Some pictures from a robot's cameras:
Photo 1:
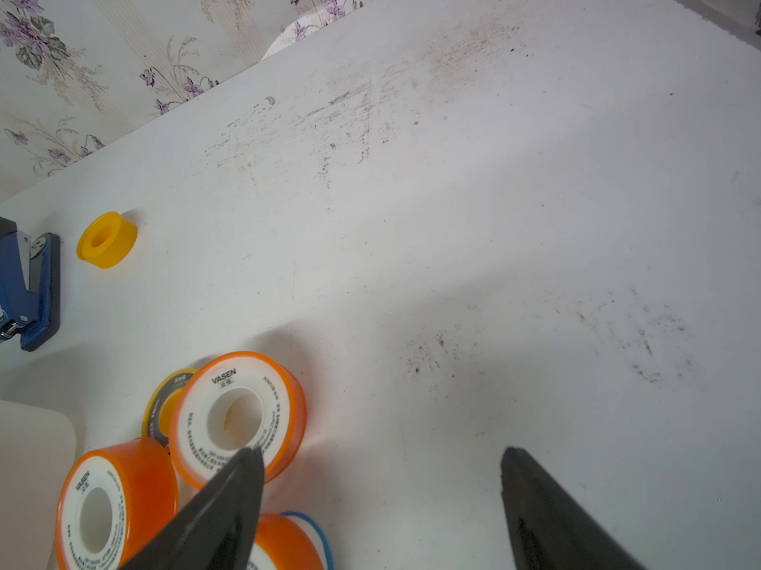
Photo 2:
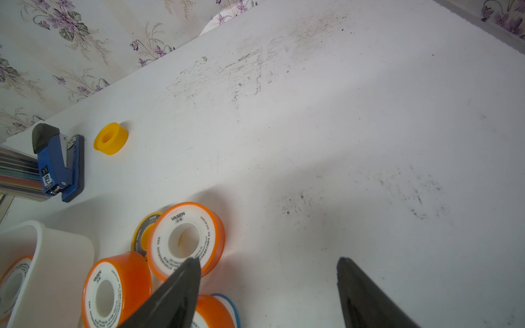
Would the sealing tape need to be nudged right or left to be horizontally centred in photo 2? right
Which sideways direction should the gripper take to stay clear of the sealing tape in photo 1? right
